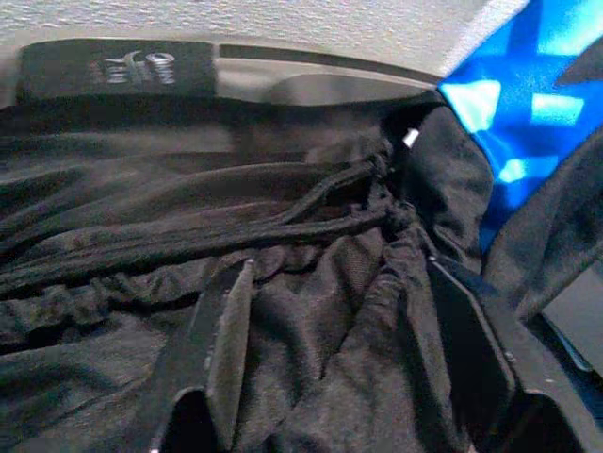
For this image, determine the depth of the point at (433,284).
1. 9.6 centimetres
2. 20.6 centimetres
1

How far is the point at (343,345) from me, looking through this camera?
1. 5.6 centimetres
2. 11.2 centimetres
2

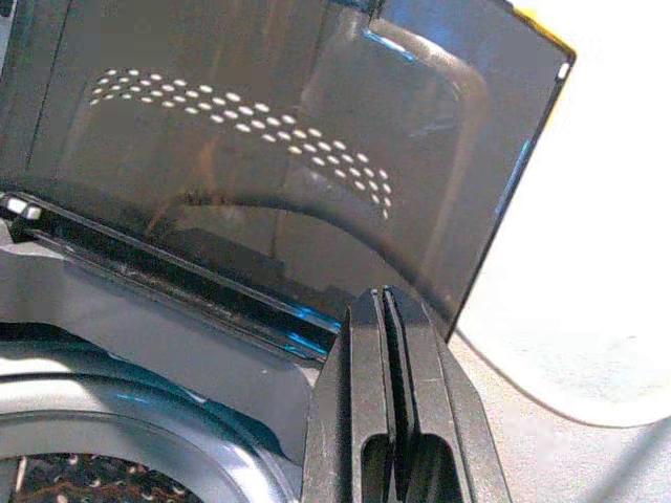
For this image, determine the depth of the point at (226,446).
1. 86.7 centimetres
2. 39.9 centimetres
2

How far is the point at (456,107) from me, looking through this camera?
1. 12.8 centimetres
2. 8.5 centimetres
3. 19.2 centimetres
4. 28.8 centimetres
4

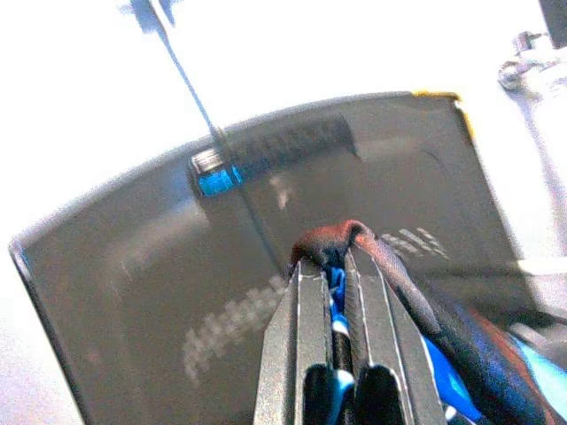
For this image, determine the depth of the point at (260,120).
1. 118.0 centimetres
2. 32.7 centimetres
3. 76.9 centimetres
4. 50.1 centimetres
2

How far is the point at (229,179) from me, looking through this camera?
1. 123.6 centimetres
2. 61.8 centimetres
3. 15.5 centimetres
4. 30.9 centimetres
4

